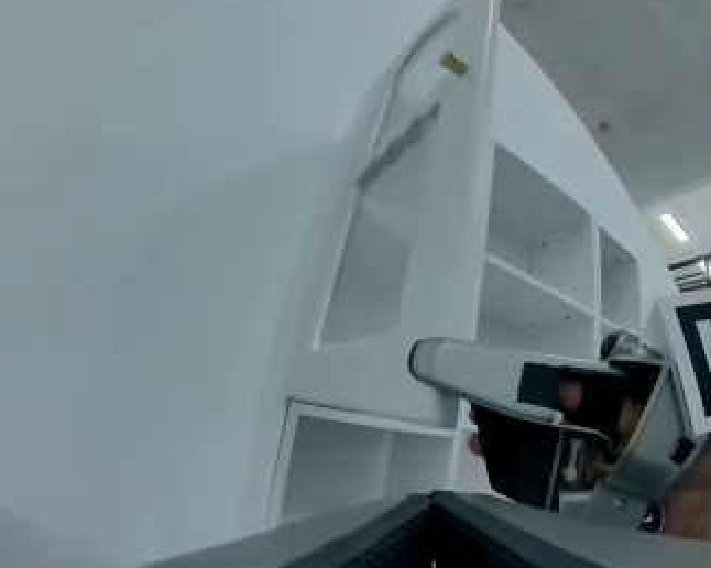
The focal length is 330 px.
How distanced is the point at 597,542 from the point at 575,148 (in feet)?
5.849

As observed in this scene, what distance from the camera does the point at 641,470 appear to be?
0.294 feet

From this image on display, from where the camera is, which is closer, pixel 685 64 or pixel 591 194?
pixel 591 194

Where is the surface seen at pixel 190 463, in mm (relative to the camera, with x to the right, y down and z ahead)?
(-310, 313, 537)

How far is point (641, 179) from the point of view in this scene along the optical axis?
3.964 meters

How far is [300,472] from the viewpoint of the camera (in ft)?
1.950

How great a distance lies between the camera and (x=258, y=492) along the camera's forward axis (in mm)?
383

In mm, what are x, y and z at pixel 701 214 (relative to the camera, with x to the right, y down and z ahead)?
(5730, -1392, 3794)

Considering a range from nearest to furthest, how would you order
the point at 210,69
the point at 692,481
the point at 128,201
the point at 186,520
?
the point at 692,481 → the point at 186,520 → the point at 128,201 → the point at 210,69

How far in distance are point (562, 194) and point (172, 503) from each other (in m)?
1.124

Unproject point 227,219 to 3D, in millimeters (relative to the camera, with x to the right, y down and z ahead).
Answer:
(-263, -134, 682)

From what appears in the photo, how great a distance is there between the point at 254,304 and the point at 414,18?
124.7 centimetres

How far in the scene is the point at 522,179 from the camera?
0.776 m

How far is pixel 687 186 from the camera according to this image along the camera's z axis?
141.61 inches

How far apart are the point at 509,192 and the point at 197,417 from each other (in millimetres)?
900

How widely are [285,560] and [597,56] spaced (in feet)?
18.007

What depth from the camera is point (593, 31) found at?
10.189 ft

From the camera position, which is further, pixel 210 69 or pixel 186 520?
pixel 210 69

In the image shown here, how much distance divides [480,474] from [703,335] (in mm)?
798

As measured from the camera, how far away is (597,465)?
0.422 feet

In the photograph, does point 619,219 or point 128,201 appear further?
point 619,219

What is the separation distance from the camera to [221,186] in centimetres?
69.8

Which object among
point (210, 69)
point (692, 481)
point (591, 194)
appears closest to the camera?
point (692, 481)
